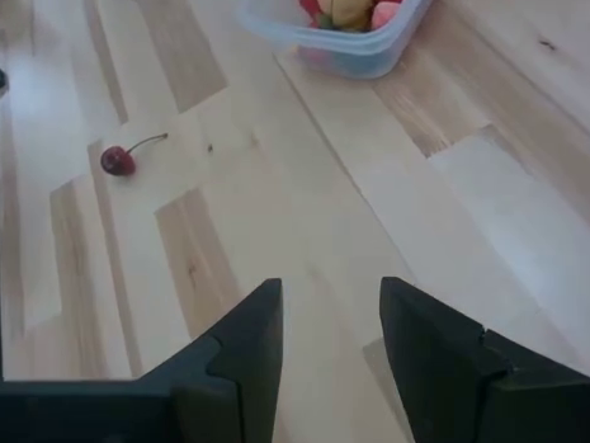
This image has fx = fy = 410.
nearer the camera, the surface at [128, 366] or the surface at [102, 114]: The surface at [128, 366]
z offset the surface at [41, 348] from the surface at [440, 376]: 21.0 cm
extra depth of the surface at [213, 17] over the surface at [440, 243]: 14.5 cm
the surface at [152, 43] camera range: 38.5 cm
